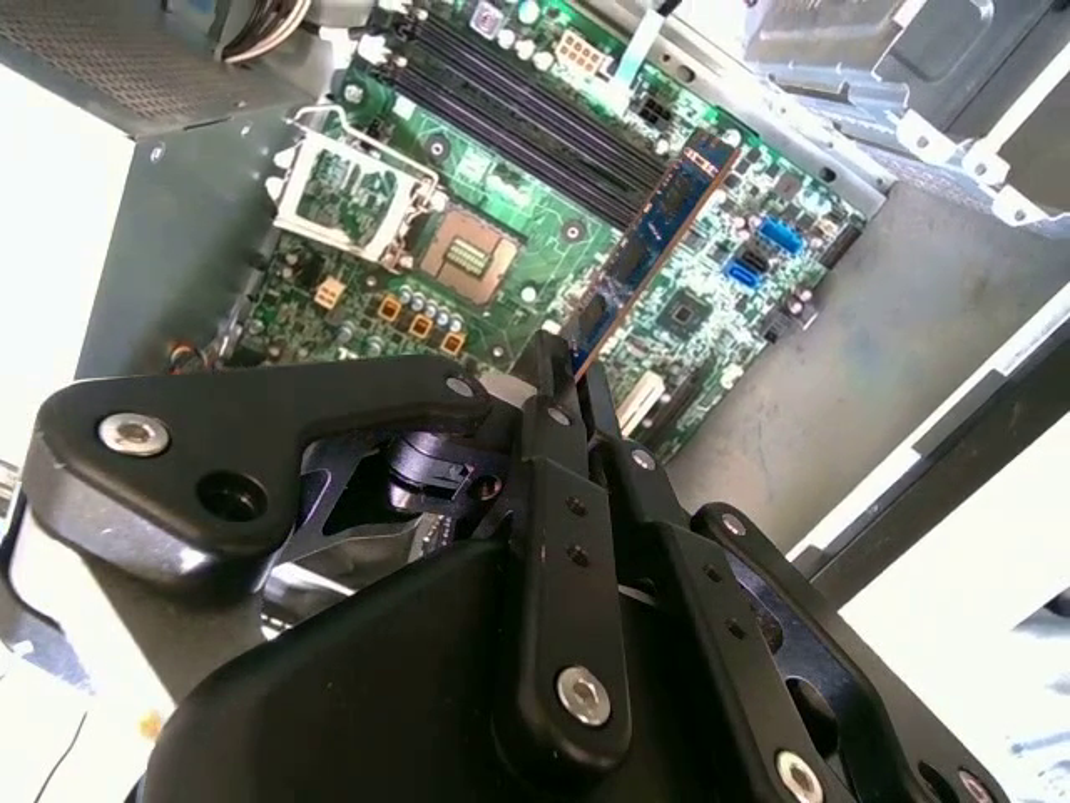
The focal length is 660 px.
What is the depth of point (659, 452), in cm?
38.1
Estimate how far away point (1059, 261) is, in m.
0.20
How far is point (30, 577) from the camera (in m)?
0.07
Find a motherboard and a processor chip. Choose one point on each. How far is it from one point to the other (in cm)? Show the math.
Motherboard: pixel (485, 171), depth ~ 31.3 cm
Processor chip: pixel (470, 255), depth ~ 33.1 cm
Difference across the image ~ 3.7 cm
Depth difference = 33.1 - 31.3 = 1.8 cm
Straight-line distance = sqrt(difference across the image**2 + depth difference**2) = sqrt(3.7**2 + 1.8**2) = 4.1 cm
